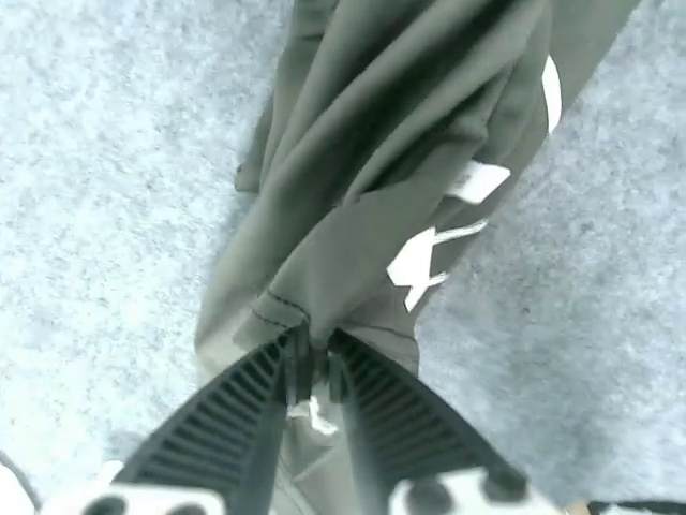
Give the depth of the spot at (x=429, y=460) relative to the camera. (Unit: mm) Roughly 85 mm.
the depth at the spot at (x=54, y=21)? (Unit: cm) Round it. Roughly 24 cm.
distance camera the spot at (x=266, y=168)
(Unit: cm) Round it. Roughly 23 cm.
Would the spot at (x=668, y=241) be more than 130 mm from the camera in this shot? Yep.
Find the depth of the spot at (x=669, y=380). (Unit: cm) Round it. Roughly 23 cm.
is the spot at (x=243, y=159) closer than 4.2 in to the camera Nope.
